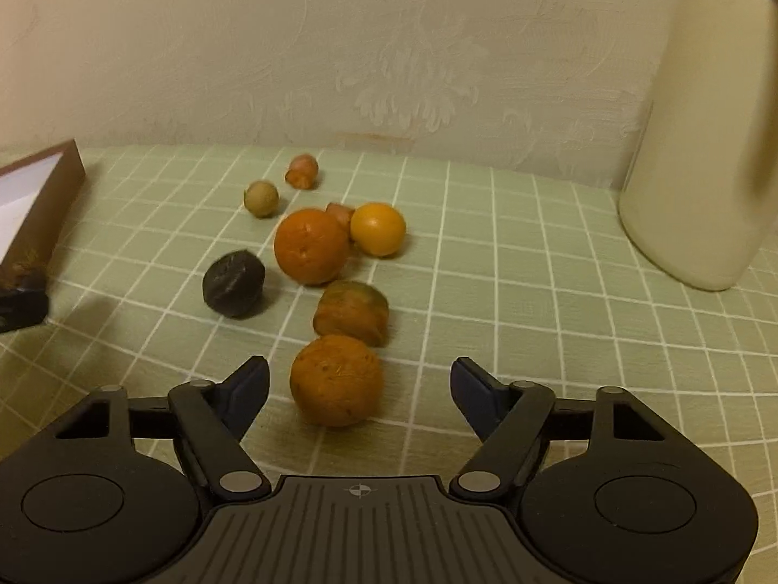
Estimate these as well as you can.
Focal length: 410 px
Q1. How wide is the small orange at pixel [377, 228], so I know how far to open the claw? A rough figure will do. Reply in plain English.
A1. It's about 3 cm across.

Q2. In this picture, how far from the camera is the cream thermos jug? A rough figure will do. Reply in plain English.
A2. Roughly 20 cm.

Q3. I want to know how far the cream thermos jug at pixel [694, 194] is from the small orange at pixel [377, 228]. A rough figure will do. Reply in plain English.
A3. I'd say 22 cm.

